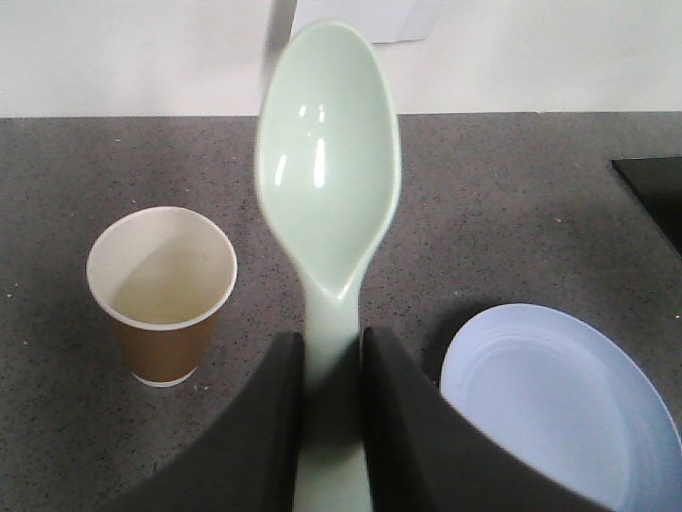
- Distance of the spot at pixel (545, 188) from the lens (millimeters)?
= 669
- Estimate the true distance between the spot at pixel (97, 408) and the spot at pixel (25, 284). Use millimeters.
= 123
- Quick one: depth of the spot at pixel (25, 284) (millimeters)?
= 429
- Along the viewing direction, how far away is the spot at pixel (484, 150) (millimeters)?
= 683
